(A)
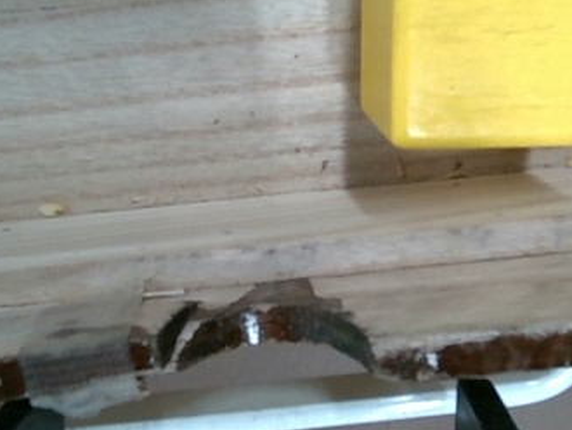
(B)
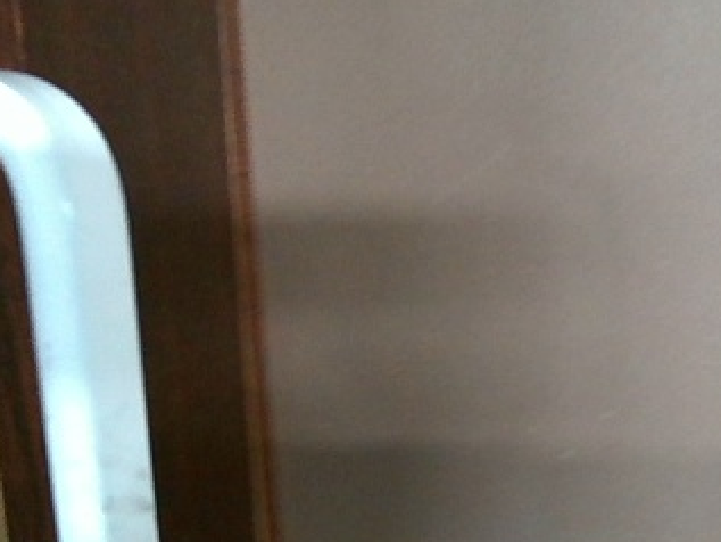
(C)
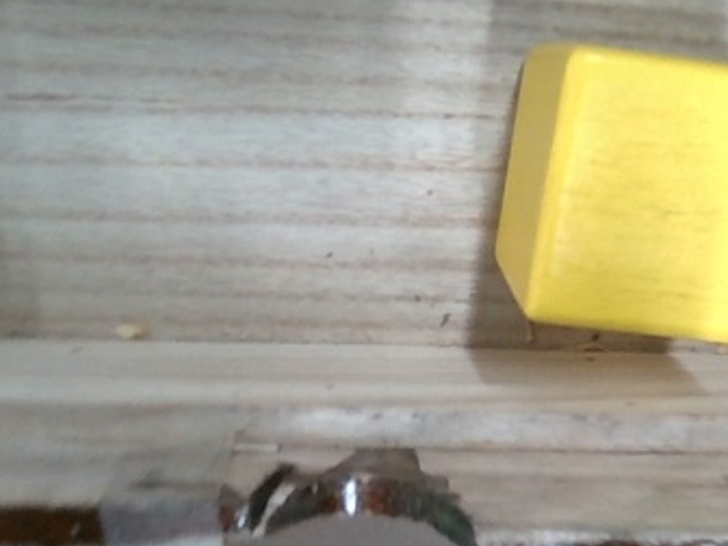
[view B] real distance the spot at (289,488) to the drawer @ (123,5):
0.155 metres.
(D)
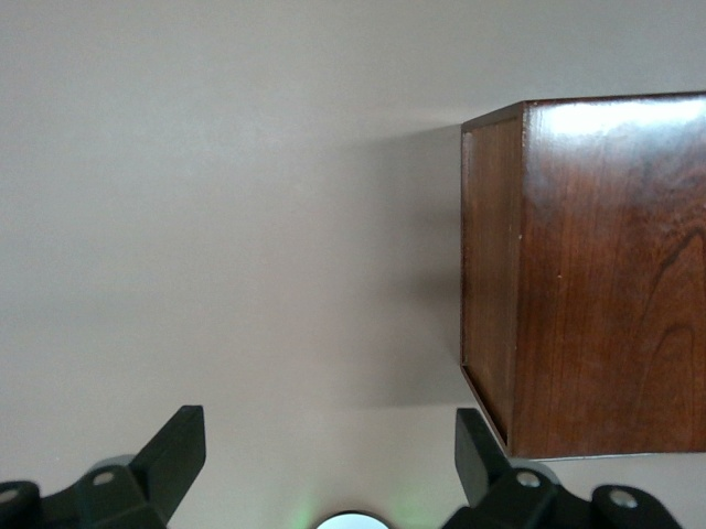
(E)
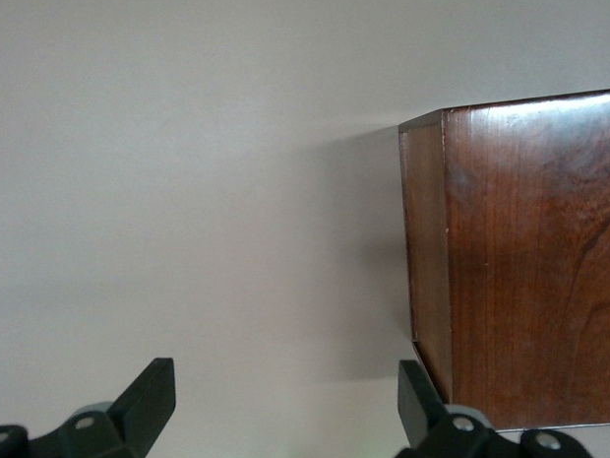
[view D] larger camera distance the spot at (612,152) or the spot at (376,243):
The spot at (376,243).
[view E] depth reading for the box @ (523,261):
0.369 metres.
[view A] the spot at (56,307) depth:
0.142 metres.
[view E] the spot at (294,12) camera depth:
0.534 metres.
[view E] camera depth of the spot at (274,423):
0.662 metres.
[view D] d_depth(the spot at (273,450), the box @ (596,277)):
0.284 metres.
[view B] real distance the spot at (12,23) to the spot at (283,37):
0.107 metres.
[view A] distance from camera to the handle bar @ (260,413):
0.198 metres.
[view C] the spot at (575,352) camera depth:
0.214 metres.
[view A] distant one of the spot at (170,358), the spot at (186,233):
The spot at (186,233).
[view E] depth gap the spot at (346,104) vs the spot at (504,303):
0.175 metres.
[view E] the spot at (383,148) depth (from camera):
0.562 metres.
